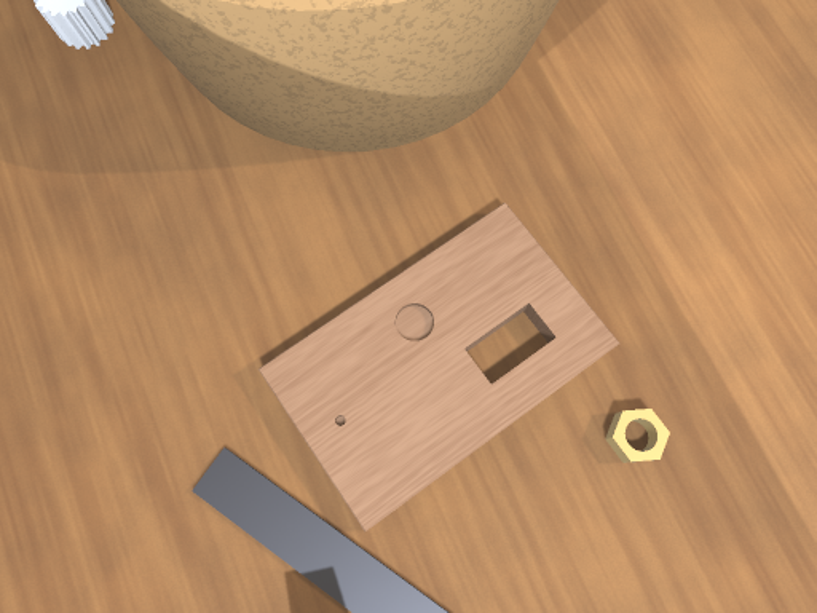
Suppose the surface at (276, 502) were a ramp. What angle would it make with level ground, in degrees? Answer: 1°
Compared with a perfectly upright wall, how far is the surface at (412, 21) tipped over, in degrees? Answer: 3°
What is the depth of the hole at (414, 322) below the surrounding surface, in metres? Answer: 0.004 meters
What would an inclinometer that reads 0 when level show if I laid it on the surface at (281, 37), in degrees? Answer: 86°
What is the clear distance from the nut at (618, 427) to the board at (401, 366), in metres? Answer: 0.021 meters
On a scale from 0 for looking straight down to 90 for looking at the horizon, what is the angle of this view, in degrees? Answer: 15°
